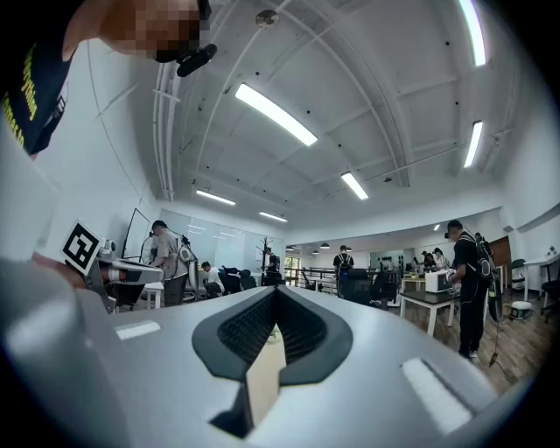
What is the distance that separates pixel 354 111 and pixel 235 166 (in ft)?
10.577

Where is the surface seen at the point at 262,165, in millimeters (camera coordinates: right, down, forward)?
(-473, -1575, 3535)

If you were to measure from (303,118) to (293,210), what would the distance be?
4.242m

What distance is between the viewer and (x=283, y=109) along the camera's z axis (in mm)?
1266

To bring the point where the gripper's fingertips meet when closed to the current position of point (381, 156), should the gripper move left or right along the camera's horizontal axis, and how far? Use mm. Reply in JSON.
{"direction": "right", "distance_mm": 2447}

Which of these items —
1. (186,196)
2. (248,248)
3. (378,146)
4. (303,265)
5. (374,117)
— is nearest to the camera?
(374,117)

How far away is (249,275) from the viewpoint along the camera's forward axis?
7.948 ft

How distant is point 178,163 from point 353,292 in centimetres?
477.7

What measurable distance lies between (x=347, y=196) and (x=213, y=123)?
4679 millimetres

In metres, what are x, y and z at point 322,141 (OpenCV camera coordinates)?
(0.929, -1.756, 2.550)

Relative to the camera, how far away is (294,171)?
11.966 feet

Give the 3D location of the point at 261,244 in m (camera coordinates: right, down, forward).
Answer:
(-0.803, 0.986, 5.621)

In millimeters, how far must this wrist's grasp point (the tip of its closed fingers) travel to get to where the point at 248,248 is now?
5366

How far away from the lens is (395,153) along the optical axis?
227.7 cm

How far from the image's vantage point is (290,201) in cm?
546.8

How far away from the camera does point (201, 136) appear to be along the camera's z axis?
98.64 inches

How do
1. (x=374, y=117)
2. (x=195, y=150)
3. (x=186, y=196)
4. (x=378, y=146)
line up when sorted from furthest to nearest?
(x=186, y=196)
(x=195, y=150)
(x=378, y=146)
(x=374, y=117)

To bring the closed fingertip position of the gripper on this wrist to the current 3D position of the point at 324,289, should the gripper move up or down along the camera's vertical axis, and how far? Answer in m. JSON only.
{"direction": "down", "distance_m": 2.393}

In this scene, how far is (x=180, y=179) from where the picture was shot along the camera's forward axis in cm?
391.6

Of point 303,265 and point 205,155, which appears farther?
point 303,265

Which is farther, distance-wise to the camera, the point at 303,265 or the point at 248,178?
the point at 303,265

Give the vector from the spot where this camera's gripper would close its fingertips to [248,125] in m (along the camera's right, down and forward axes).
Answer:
(-0.629, -2.041, 2.235)

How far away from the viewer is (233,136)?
260.3 cm

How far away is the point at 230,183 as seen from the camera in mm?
4144

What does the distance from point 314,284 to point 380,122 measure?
4577 millimetres

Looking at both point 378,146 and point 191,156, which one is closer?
point 378,146

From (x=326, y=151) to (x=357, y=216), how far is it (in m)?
2.539
